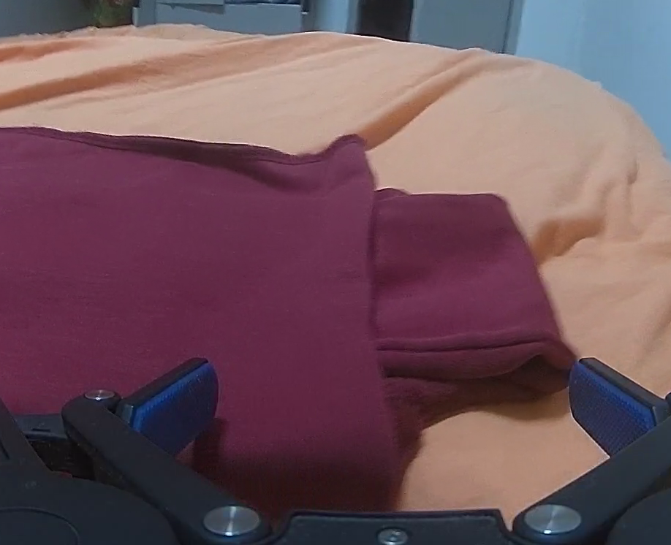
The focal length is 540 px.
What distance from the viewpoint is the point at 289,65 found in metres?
0.625

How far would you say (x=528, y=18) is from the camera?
2617 millimetres

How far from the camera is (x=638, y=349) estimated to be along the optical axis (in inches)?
8.40

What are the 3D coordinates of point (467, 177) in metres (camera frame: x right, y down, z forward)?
(0.088, -0.063, 0.355)

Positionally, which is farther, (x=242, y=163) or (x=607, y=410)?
(x=242, y=163)

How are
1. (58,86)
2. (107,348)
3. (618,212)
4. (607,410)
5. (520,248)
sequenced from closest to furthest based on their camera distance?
(607,410) < (107,348) < (520,248) < (618,212) < (58,86)

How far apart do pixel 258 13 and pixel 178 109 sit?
8.305 ft

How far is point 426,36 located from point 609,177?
2.100 m

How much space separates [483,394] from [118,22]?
3318 mm

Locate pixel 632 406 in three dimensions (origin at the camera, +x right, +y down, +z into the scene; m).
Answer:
(0.058, 0.028, 0.094)

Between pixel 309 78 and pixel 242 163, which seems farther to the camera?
pixel 309 78

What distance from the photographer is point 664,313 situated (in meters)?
0.237

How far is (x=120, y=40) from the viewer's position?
2.355 ft

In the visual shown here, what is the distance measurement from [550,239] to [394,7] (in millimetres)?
3156

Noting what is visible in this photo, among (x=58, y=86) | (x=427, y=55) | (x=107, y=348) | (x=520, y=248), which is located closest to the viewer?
(x=107, y=348)

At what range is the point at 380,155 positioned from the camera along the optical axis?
0.399 meters

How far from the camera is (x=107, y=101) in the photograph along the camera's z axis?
49.3 cm

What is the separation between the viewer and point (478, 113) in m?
0.485

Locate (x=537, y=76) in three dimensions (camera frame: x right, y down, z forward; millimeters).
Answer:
(262, -256, 646)

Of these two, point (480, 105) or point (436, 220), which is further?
point (480, 105)

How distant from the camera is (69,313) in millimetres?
172

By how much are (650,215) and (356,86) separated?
13.26 inches

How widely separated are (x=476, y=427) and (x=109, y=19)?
3.409 m
